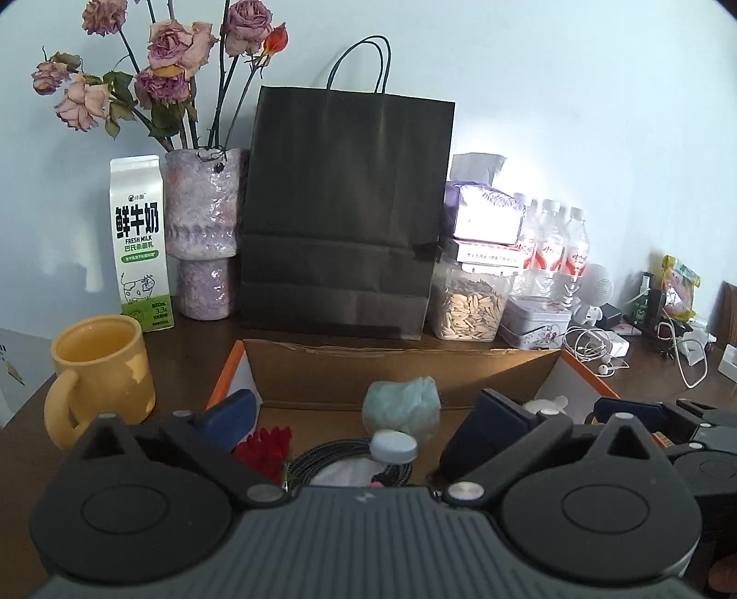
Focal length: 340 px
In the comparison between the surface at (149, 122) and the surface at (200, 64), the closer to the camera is the surface at (200, 64).
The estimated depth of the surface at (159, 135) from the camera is 35 cm.
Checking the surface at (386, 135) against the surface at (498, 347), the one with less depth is the surface at (386, 135).
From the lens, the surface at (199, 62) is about 28 cm away.
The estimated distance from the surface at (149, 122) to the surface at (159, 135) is 3 cm.
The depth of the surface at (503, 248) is 42 cm.
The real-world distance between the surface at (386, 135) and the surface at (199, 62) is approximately 25 cm.
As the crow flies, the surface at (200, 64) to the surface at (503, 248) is 44 cm.
